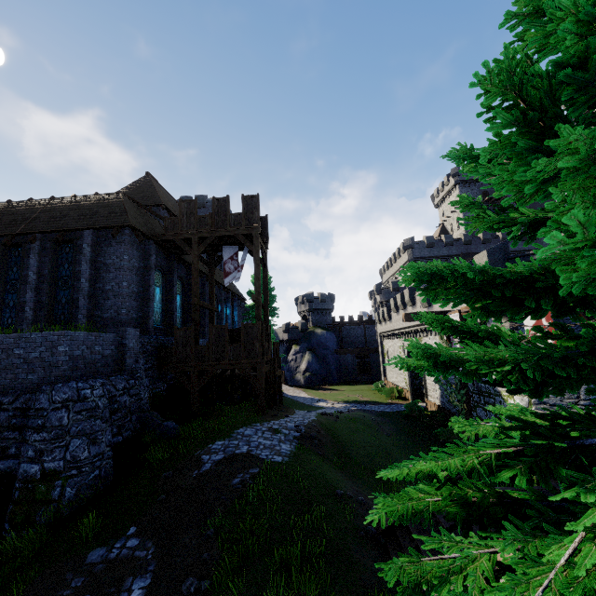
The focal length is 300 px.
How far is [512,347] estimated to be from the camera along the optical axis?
2.46 m

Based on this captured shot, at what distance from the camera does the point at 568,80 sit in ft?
5.48

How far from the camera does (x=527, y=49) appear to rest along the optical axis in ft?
10.2

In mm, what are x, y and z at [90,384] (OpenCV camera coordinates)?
(-7925, 3295, 11398)

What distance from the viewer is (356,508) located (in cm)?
943

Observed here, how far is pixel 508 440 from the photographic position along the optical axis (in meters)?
2.48

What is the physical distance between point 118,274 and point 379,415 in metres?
24.2

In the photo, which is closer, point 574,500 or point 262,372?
point 574,500

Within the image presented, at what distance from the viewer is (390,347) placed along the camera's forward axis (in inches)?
1689

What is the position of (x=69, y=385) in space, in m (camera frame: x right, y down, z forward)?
(-8.26, 3.15, 10.77)

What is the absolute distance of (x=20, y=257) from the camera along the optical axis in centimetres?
1694

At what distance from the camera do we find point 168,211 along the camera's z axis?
27.8 metres

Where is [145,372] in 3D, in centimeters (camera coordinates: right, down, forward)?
(-820, 399, 1605)

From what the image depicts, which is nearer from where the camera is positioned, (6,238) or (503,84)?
(503,84)

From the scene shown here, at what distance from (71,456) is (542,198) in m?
13.4

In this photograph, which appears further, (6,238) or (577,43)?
(6,238)

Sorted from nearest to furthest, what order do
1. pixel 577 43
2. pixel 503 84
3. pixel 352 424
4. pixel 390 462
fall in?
1. pixel 577 43
2. pixel 503 84
3. pixel 390 462
4. pixel 352 424

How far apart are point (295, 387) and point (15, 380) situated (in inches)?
1521

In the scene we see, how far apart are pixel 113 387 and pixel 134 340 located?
2.91 meters

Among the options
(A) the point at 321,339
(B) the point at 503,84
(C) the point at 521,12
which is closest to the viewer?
(B) the point at 503,84

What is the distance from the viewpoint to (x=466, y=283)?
277 cm

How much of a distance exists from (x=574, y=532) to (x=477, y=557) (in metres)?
0.77

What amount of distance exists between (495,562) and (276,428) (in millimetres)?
13087
